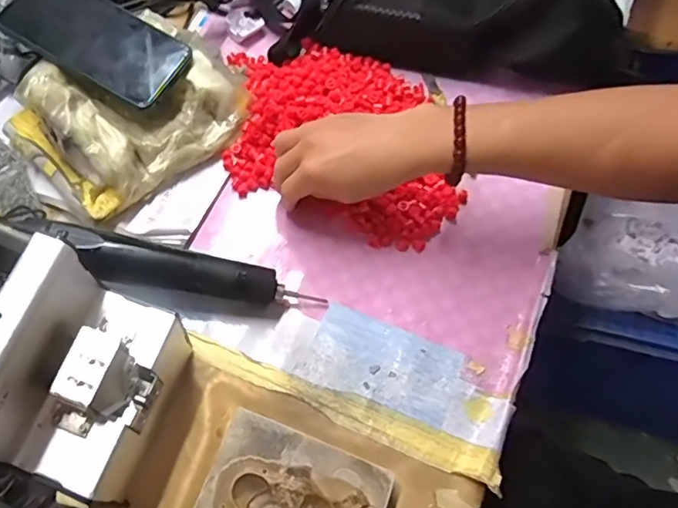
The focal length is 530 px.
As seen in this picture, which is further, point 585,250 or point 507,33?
point 585,250

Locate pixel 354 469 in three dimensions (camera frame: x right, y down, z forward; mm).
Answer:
(9, 146, 357)

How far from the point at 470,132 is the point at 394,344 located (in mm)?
162

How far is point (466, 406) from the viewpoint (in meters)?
0.41

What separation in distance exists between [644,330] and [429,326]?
638 mm

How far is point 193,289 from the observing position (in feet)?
1.31

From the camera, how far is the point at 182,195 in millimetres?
463

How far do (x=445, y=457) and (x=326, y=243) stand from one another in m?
0.19

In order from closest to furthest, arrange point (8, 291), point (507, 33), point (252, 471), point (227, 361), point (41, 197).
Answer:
point (8, 291), point (252, 471), point (227, 361), point (41, 197), point (507, 33)

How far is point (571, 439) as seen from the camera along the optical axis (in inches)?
49.51

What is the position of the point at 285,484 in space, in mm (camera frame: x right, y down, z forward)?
(-36, 153, 342)

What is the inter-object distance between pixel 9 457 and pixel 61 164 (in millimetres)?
259

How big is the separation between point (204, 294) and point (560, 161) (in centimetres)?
26.0

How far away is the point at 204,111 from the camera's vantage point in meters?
0.48

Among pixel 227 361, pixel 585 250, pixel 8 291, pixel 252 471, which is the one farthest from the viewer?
pixel 585 250

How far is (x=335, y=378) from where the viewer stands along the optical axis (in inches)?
16.03

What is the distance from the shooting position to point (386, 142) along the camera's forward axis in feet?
1.30

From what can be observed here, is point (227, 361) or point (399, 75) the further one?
point (399, 75)

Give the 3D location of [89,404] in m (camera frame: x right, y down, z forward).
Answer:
(-0.144, 0.087, 0.282)

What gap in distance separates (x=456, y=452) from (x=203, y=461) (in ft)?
0.60

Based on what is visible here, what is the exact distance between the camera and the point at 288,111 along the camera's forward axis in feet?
1.61

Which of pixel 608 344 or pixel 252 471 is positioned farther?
pixel 608 344

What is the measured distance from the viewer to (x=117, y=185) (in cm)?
42.5
